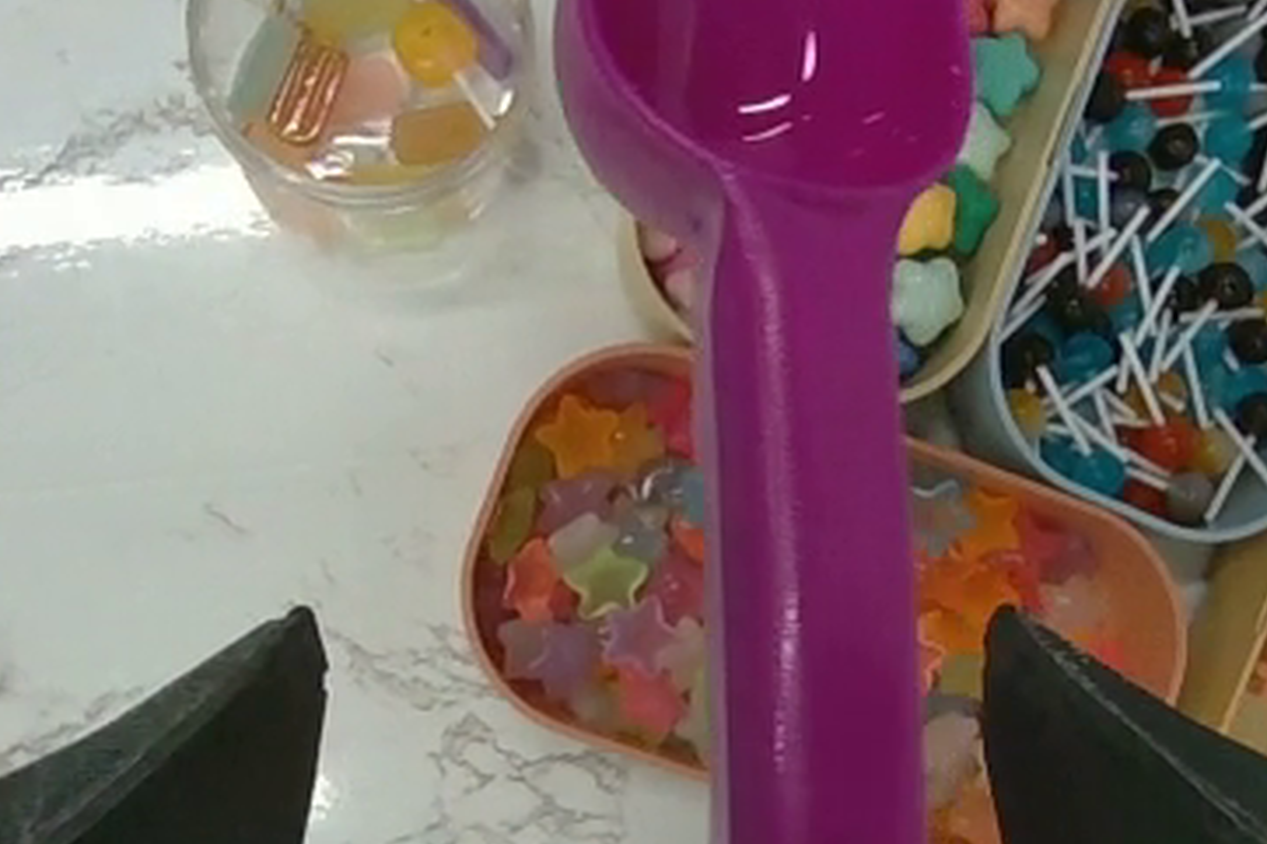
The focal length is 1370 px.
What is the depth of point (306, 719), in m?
0.142
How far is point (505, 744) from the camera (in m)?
0.381
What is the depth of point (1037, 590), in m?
0.386
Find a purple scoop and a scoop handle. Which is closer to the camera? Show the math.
Purple scoop: pixel (764, 61), depth ≈ 20.9 cm
Scoop handle: pixel (820, 744), depth ≈ 15.3 cm
Compare the depths: 15.3 < 20.9
Closer to the camera: scoop handle
